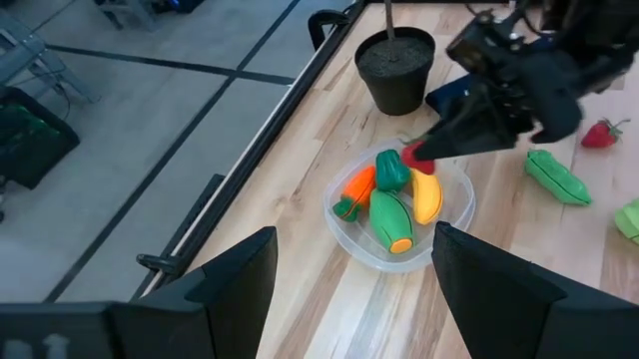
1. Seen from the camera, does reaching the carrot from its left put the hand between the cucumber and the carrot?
no
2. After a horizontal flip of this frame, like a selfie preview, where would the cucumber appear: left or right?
left
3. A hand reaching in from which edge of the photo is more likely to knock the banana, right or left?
right
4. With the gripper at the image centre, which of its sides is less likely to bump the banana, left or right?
left
